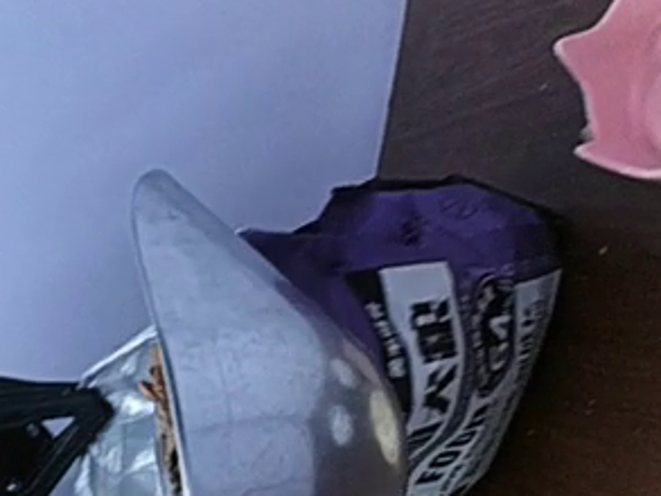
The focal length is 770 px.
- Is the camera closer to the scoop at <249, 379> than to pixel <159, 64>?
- yes
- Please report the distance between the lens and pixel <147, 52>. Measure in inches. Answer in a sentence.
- In this image, the depth of pixel <147, 52> is roughly 30.5 inches.
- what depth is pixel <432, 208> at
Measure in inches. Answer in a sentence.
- Pixel <432, 208> is at a depth of 17.0 inches.
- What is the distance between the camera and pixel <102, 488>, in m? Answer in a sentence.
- Relative to the camera, pixel <102, 488> sits at a depth of 0.331 metres.
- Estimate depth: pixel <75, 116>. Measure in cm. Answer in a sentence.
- The range from the camera to pixel <75, 116> is 74.7 centimetres.
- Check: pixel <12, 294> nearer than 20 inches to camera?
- no
